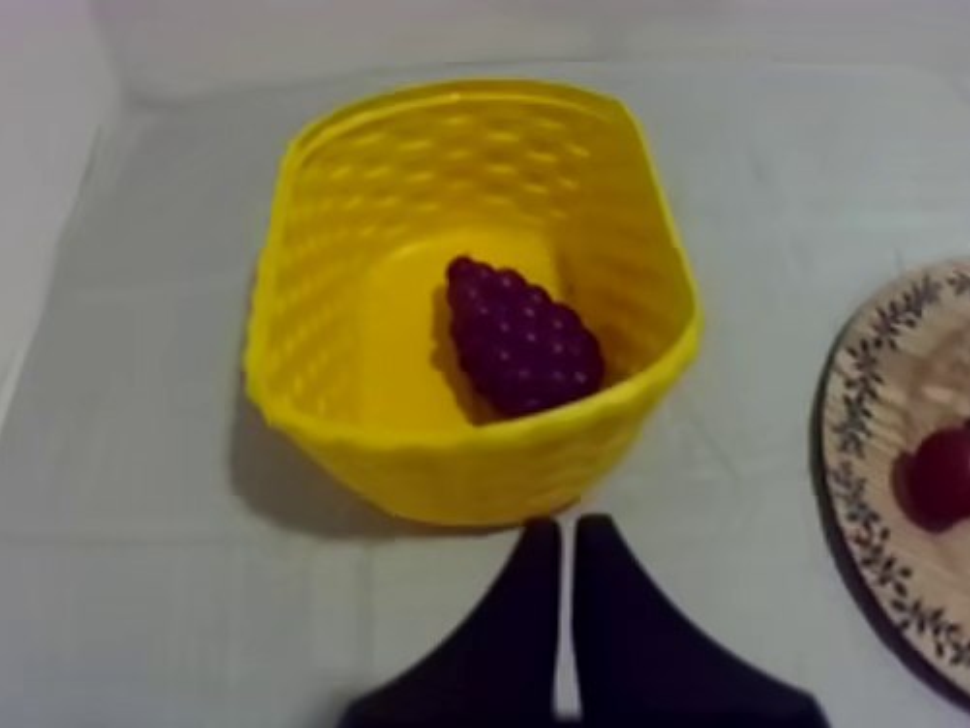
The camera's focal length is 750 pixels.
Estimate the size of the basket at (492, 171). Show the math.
True size ~ 19.3 cm
Edge pixels: (252, 302), (696, 302)
Size in pixels = 696 - 252 = 444 px
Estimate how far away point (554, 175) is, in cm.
44.8
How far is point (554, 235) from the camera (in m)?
0.47
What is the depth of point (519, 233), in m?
0.48
